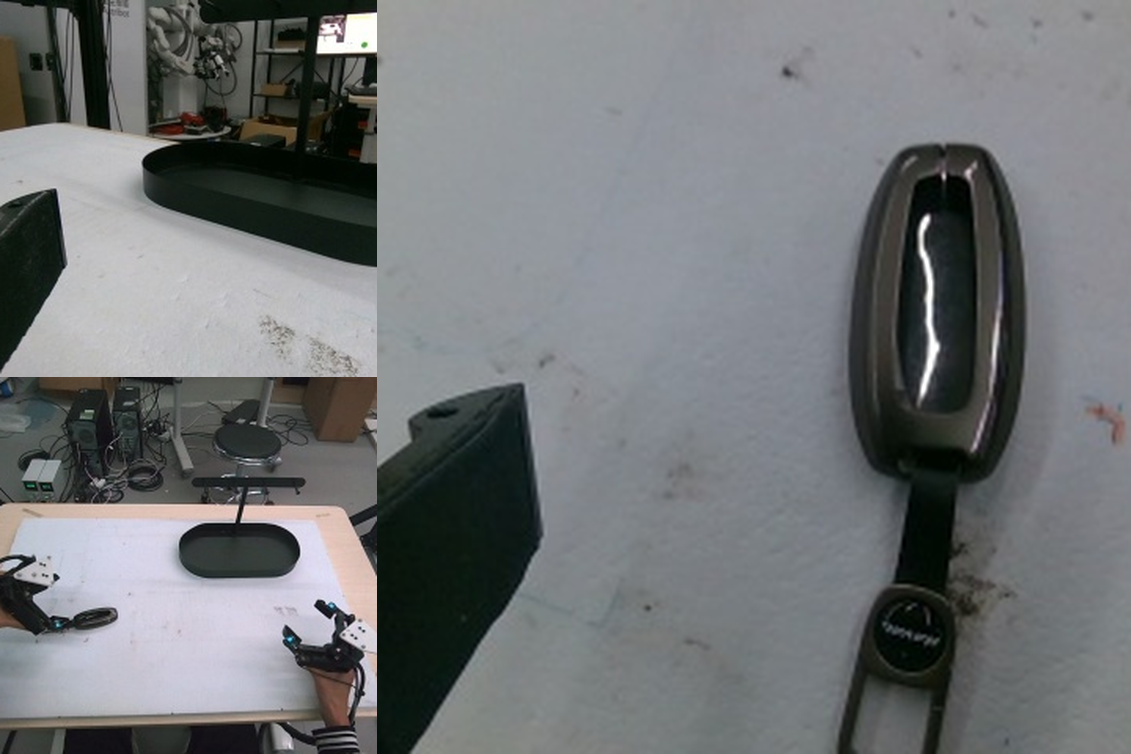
Which one is farther, camera-wise: the spot at (632,130) or the dark glossy car key fob at (937,322)?
A: the spot at (632,130)
B: the dark glossy car key fob at (937,322)
A

Can you see whether the spot at (905,463) or the spot at (737,312) is farther from the camera?
A: the spot at (905,463)
B: the spot at (737,312)
B

I'd like the distance from the camera to the spot at (770,453).
A: 104 millimetres
B: 177 millimetres
B

